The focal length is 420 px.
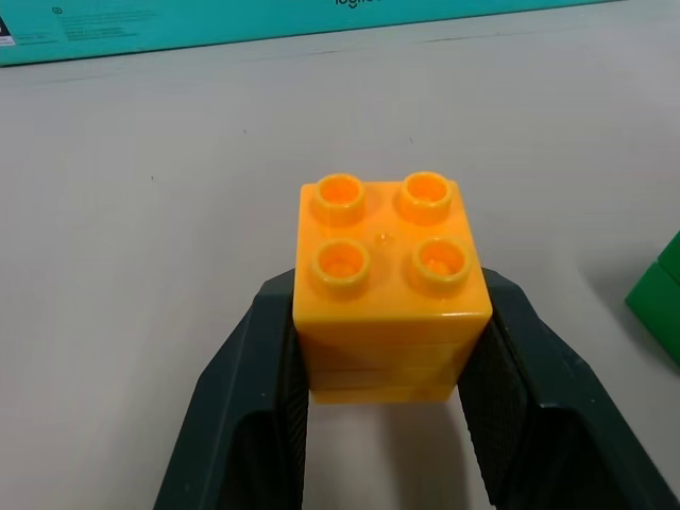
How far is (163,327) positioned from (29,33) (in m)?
0.238

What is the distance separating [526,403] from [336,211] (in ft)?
0.145

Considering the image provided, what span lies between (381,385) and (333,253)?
3.3 centimetres

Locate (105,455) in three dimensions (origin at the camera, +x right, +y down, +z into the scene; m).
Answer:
(-0.058, 0.050, 0.102)

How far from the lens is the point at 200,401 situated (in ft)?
0.197

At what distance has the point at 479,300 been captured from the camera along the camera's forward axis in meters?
0.069

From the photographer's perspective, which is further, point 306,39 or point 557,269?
point 306,39

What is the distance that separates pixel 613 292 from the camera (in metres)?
0.131

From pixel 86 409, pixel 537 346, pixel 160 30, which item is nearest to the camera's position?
pixel 537 346

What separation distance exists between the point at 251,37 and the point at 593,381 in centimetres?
29.4

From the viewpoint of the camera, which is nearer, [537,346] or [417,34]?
[537,346]

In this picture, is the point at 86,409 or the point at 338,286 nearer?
the point at 338,286

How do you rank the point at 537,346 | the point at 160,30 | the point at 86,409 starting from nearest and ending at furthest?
1. the point at 537,346
2. the point at 86,409
3. the point at 160,30

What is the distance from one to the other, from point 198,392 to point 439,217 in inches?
2.02

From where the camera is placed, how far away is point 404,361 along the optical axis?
0.257 feet

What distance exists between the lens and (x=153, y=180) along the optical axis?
179 mm

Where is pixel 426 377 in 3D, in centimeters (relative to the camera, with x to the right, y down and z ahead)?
(1.7, 2.5, 8.5)

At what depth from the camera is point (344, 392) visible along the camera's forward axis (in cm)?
9.2

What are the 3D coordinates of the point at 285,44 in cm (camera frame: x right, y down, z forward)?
(-3.8, -14.5, 28.6)

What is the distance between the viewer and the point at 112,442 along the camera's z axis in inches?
4.11

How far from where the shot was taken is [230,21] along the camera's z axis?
269mm

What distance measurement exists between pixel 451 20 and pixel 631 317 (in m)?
0.265

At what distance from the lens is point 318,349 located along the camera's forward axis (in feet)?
0.245
